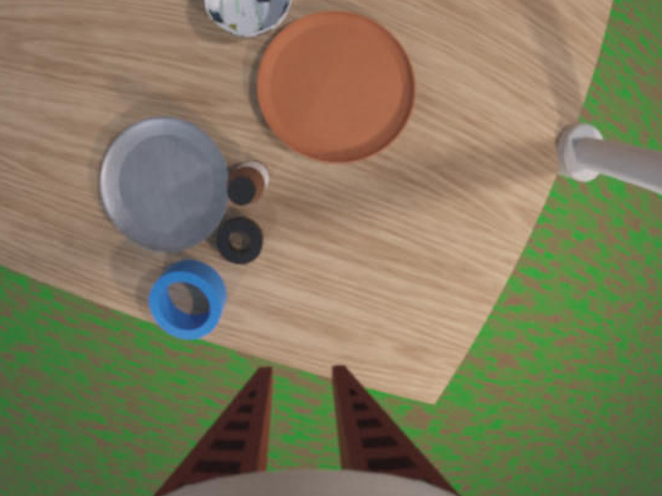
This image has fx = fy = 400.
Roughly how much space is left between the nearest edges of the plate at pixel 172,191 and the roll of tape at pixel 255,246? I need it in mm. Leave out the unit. 5
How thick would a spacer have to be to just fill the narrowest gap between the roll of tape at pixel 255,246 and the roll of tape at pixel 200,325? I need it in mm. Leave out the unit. 30
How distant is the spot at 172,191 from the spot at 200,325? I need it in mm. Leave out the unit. 194
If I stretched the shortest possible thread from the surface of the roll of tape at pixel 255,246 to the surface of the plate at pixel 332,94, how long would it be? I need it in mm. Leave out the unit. 111
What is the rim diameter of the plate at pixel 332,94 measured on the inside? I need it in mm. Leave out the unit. 198
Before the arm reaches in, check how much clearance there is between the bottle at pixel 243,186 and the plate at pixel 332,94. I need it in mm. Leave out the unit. 39
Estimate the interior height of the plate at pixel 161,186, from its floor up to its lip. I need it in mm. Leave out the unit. 12
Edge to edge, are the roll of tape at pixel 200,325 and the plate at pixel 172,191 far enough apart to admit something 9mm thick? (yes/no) yes
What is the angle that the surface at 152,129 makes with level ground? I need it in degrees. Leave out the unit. 24
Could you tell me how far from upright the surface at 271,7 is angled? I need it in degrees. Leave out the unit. 90
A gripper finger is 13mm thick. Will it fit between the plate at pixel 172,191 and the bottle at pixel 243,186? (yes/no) no
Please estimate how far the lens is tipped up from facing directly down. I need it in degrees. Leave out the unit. 19
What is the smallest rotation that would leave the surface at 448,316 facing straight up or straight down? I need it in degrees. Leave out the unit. 0
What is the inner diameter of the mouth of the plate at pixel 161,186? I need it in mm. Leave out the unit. 186
